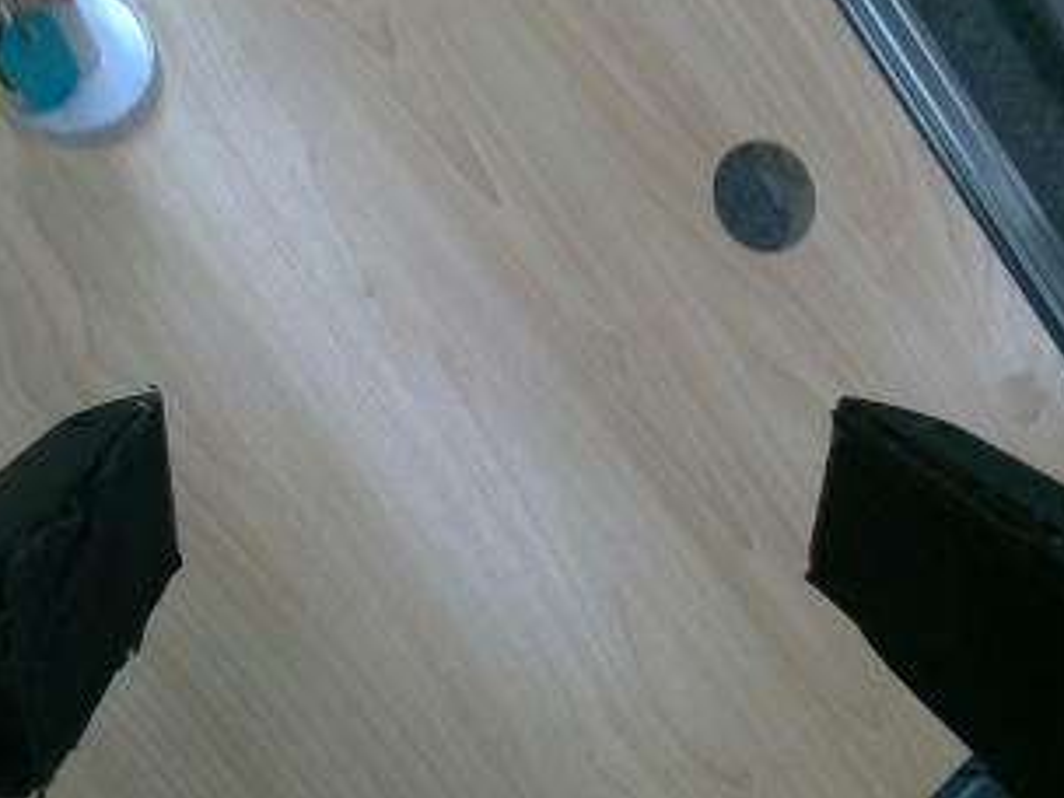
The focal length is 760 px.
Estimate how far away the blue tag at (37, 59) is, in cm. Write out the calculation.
Actual span ≈ 2.2 cm
Edge pixels: (4, 78), (68, 42)
Span in the image = √((68 - 4)² + (78 - 42)²) = 73 px
Depth = focal length × actual span / span in the image = 760 × 2.2 / 73 = 22.9 cm
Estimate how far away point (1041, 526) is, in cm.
6.6
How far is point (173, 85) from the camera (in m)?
0.279
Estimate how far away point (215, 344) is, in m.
0.277
